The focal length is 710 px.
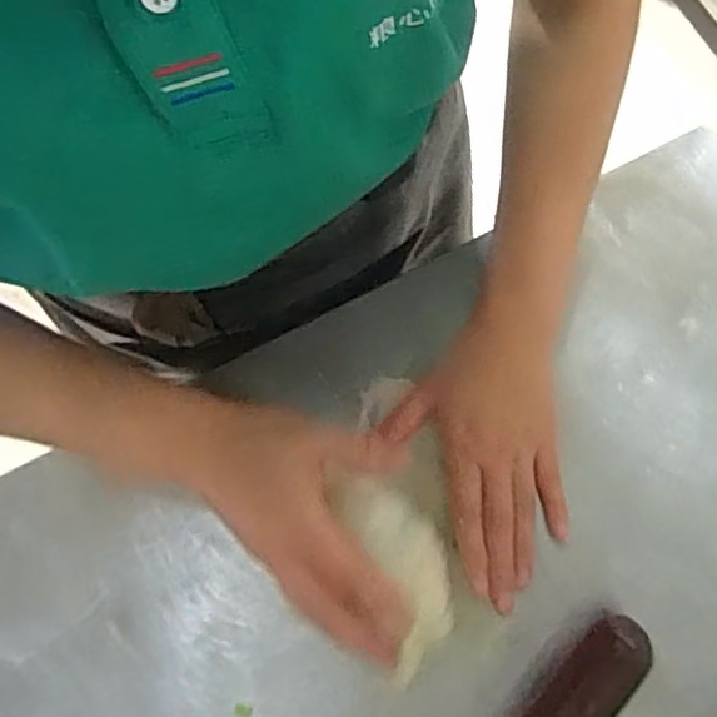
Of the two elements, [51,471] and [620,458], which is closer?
[620,458]

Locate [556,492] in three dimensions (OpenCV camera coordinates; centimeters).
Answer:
(12.9, 8.3, 45.7)

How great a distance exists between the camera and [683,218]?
0.492 m

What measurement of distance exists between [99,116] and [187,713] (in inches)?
14.83

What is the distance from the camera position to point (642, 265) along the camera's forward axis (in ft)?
1.617

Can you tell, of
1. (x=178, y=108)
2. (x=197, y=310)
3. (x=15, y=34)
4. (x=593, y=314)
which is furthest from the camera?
(x=593, y=314)

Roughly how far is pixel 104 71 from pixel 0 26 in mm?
26

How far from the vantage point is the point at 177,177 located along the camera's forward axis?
251 millimetres

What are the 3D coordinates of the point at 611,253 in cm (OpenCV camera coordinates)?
(18.8, -7.8, 49.7)

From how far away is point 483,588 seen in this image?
0.445 m

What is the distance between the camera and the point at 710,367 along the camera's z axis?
472 millimetres

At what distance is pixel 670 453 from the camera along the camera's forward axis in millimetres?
462

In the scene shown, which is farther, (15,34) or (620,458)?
(620,458)

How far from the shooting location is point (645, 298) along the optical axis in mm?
488

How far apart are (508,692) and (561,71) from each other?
36.5 cm

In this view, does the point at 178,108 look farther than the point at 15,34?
Yes

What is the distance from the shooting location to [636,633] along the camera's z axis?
0.423 meters

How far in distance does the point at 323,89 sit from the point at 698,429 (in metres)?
0.360

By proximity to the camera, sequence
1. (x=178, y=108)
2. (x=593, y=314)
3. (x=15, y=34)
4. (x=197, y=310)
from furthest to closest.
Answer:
(x=593, y=314) → (x=197, y=310) → (x=178, y=108) → (x=15, y=34)

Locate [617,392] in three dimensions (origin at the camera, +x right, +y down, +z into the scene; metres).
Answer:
(0.180, 0.023, 0.476)

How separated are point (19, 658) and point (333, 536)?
0.215 metres

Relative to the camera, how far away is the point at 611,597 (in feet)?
1.498

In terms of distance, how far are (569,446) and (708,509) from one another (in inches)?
3.89
